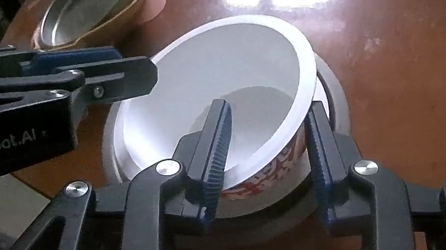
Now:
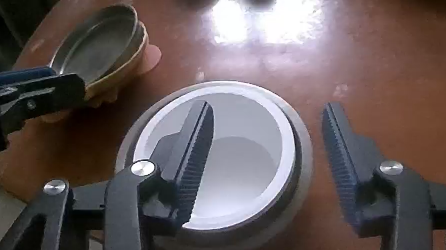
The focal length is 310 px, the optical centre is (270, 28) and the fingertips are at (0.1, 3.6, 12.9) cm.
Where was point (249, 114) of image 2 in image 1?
[267, 63]
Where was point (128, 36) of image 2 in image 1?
out of view
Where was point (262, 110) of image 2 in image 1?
[281, 61]
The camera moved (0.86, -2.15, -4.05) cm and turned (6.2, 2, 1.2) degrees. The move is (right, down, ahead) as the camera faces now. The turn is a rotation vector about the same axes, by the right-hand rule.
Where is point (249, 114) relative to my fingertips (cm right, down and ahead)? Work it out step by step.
Match in image 1: (267, 63)
Lens distortion: too large to triangulate
Depth ≈ 22.2 cm
Right of the camera ≈ -1.6 cm
Down from the camera ≈ 6.3 cm
Offset = (right, down, depth) − fingertips = (-1.6, 6.3, 22.2) − (0.1, 3.6, 12.9) = (-1.7, 2.7, 9.3) cm
Is that point where the fingertips would close? no
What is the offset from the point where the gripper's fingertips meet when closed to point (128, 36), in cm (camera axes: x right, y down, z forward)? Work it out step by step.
Match in image 1: out of view, so can't triangulate
Depth ≈ 33.3 cm
Right of the camera ≈ -16.5 cm
Down from the camera ≈ 0.9 cm
Offset = (right, down, depth) − fingertips = (-16.5, 0.9, 33.3) − (0.1, 3.6, 12.9) = (-16.6, -2.7, 20.4) cm
Is that point where the fingertips would close? no
